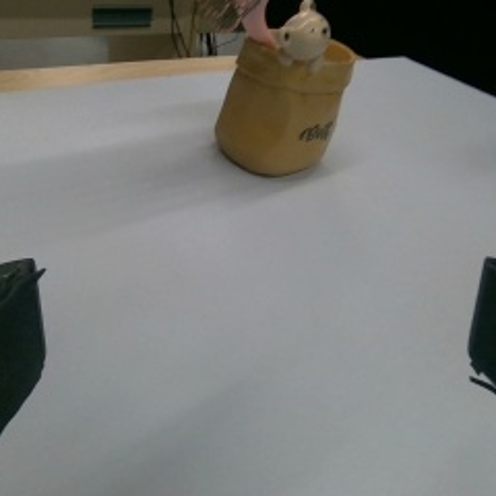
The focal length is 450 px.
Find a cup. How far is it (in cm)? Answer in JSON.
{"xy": [284, 104], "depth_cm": 27.4}
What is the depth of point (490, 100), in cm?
54.6
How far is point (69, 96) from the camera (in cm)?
35.5
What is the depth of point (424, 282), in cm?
24.6
